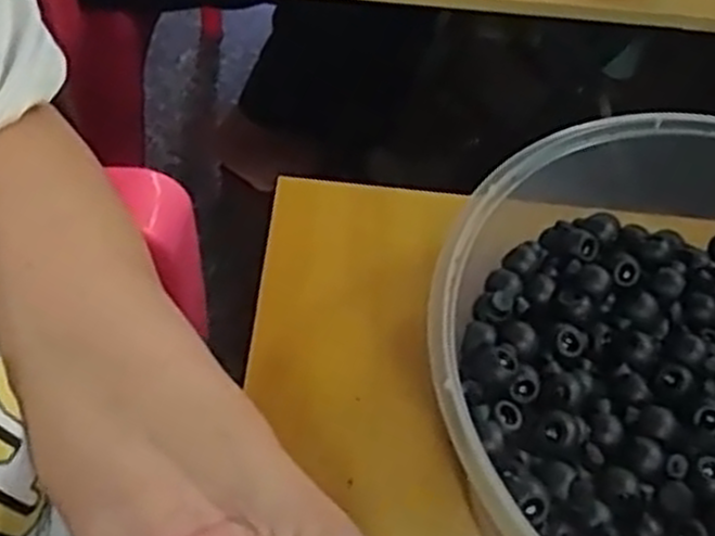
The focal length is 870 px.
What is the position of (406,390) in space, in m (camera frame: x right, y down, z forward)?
(0.021, 0.052, 0.383)

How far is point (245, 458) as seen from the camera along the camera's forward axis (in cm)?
24.3

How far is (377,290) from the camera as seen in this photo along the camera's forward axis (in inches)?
16.36

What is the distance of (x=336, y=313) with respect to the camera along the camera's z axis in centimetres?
41.1

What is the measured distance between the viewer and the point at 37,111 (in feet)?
1.13

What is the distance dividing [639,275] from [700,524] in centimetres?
10.0

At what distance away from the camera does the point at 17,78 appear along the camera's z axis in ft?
1.07

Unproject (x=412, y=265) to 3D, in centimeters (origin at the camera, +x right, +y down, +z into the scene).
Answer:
(2.7, -0.2, 42.2)

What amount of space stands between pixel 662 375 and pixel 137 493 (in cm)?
21.0

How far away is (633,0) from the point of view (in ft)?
1.97

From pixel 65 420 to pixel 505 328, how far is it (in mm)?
164

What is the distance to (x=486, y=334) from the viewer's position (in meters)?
0.33

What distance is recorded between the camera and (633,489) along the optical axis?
0.32 meters

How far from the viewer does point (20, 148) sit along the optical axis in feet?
1.07

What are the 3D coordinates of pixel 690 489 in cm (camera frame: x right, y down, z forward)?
(11.8, 7.8, 32.0)

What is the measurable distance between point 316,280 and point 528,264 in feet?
0.36

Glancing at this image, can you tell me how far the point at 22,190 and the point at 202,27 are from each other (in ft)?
3.96

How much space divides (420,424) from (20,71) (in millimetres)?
216
